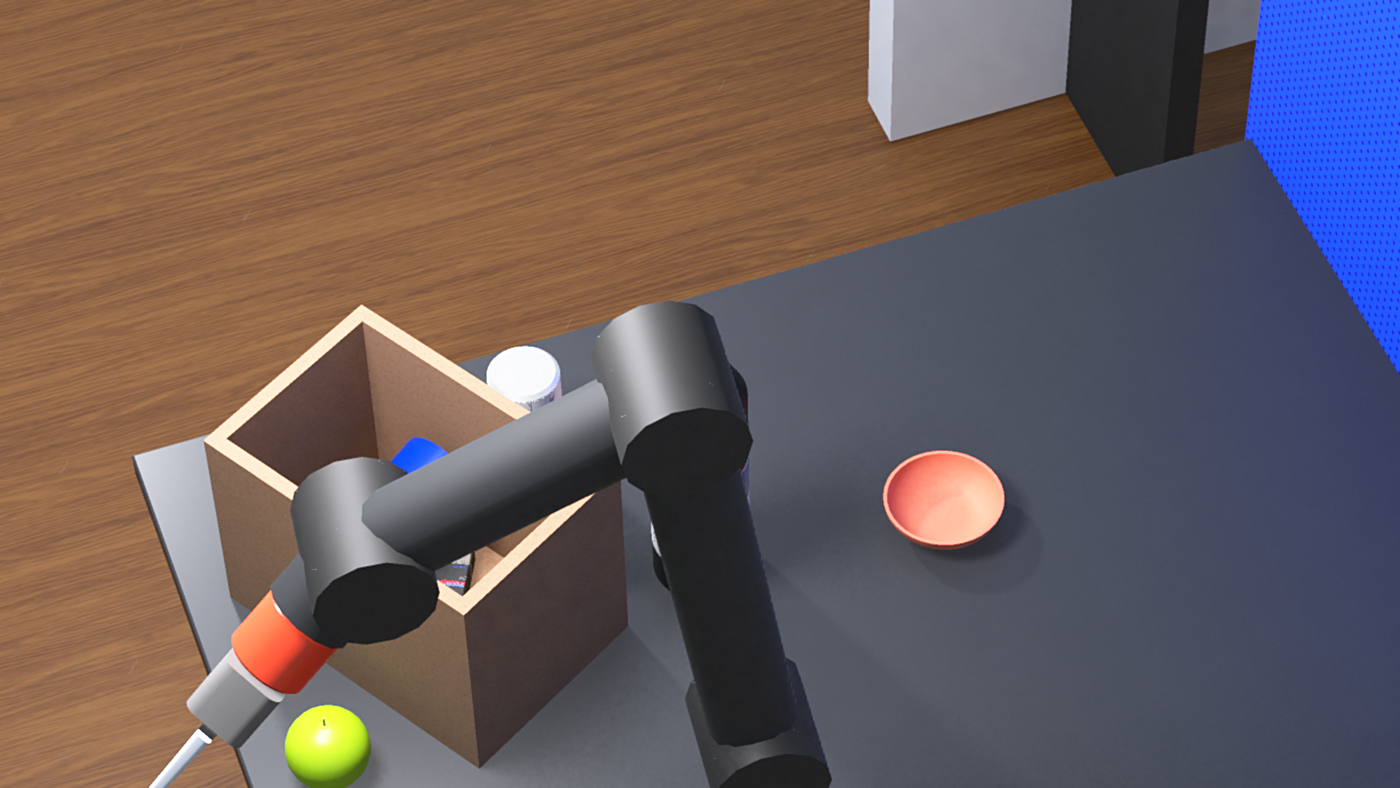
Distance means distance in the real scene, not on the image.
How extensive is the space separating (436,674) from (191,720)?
1319 millimetres

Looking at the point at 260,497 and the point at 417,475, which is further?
the point at 260,497

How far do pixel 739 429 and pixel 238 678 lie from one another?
0.47 meters

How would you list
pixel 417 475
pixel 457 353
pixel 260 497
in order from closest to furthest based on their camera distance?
1. pixel 417 475
2. pixel 260 497
3. pixel 457 353

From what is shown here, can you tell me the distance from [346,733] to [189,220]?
73.61 inches

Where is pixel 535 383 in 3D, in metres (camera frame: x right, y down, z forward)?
(-0.148, -0.009, 3.737)

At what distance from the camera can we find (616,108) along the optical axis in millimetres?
5440

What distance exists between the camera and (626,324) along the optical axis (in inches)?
120.33

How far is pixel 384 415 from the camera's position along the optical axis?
3742 mm

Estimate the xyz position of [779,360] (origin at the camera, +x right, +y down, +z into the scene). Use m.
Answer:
(0.075, -0.032, 3.910)

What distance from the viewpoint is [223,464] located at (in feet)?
11.73

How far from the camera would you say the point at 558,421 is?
3.08 meters

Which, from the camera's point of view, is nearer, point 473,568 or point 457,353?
point 473,568

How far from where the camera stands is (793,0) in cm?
556.5

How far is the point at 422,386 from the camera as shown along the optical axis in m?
3.66

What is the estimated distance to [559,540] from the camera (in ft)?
11.54

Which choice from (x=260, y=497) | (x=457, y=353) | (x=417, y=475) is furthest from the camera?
(x=457, y=353)

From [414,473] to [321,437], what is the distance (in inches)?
21.63

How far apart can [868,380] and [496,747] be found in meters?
0.54

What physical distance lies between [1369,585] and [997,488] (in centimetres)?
34.4

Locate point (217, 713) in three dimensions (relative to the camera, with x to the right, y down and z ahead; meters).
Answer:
(-0.373, 0.247, 3.218)

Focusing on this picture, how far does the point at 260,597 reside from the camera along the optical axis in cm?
369.7

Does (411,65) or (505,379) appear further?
(411,65)
